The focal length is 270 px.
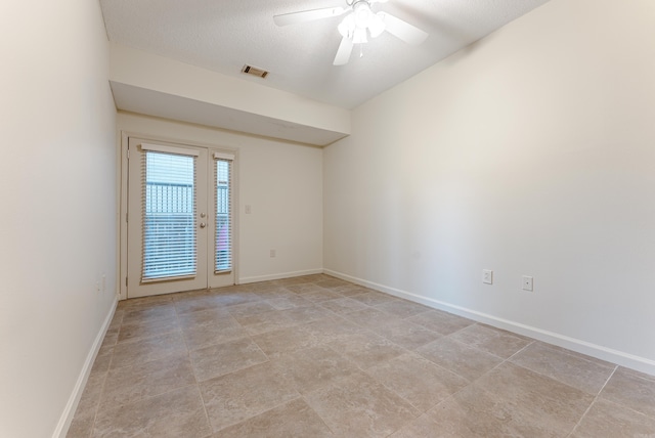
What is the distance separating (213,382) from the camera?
1.59m

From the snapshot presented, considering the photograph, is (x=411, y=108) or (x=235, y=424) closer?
(x=235, y=424)

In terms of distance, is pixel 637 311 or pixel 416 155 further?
pixel 416 155

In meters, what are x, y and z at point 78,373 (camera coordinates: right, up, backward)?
(-1.34, -0.83, -1.45)

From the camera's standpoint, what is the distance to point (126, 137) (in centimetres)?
318

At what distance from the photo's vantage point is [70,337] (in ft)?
4.31

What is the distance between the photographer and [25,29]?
2.87 ft

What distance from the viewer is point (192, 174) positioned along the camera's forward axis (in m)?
3.59

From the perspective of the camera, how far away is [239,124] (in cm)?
357

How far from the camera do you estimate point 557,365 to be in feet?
5.75

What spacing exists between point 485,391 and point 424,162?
218cm

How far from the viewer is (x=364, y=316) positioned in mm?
2650

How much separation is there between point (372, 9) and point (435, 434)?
2.69m

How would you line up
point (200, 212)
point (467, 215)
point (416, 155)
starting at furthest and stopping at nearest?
point (200, 212), point (416, 155), point (467, 215)

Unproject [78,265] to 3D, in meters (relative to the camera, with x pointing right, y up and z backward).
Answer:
(-1.37, -0.26, -1.48)

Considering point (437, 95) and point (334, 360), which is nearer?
point (334, 360)

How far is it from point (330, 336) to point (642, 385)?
1907 mm

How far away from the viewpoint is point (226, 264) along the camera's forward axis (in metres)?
3.84

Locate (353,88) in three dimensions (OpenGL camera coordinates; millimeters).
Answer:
(325, 1624, -3348)

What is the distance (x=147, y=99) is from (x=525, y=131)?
364 cm

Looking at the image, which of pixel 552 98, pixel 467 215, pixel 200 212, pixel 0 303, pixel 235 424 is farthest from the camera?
pixel 200 212

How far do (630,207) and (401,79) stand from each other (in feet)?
7.81

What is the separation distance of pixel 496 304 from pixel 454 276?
0.42 meters
